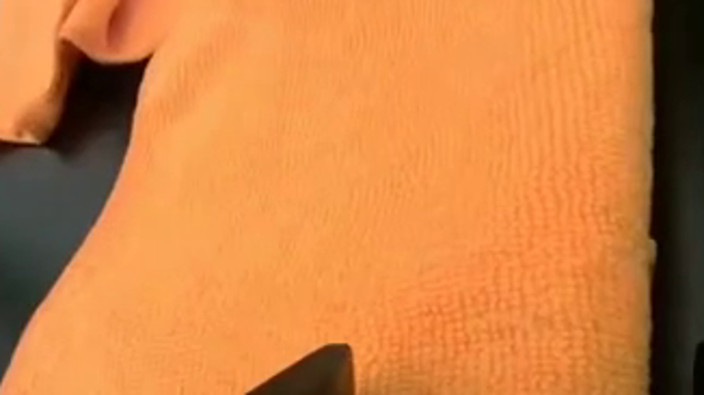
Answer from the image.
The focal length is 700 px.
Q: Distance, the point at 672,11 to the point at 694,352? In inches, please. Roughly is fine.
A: ~3in.
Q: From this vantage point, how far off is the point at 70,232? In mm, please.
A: ~228mm.
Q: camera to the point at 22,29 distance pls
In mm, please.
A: ~304mm.
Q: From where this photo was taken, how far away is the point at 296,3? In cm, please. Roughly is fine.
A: ~22cm.
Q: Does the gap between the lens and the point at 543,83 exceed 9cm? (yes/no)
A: Yes.
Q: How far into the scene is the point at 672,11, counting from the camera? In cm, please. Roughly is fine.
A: ~14cm.
